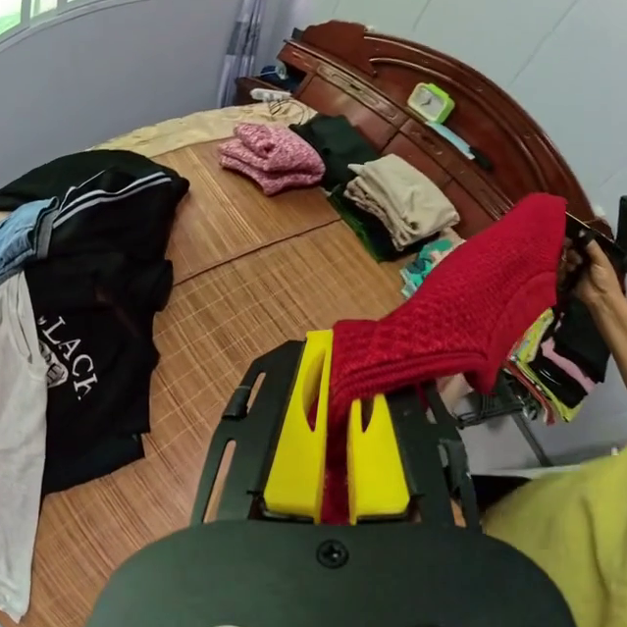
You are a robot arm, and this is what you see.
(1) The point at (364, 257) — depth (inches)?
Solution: 43.3 in.
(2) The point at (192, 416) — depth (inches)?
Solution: 24.4 in.
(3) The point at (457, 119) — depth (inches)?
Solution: 47.6 in.
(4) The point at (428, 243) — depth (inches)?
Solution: 43.6 in.
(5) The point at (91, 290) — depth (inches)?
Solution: 20.8 in.
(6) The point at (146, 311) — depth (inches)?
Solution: 26.5 in.
